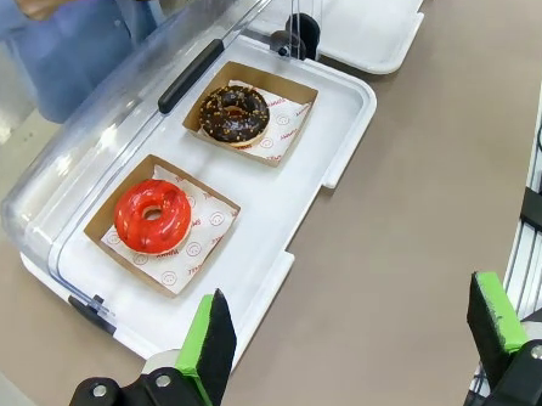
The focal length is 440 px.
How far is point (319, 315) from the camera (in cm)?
47.1
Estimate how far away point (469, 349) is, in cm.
45.8
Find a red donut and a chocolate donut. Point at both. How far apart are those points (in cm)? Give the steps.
Red donut: at (153, 214), depth ≈ 49.3 cm
Chocolate donut: at (233, 113), depth ≈ 57.3 cm
Difference across the image ≈ 15.0 cm
Depth difference = 57.3 − 49.3 = 8.0 cm
Total distance = √(difference across the image² + depth difference²) = √(15.0² + 8.0²) = 17.0 cm
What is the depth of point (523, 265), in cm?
67.2
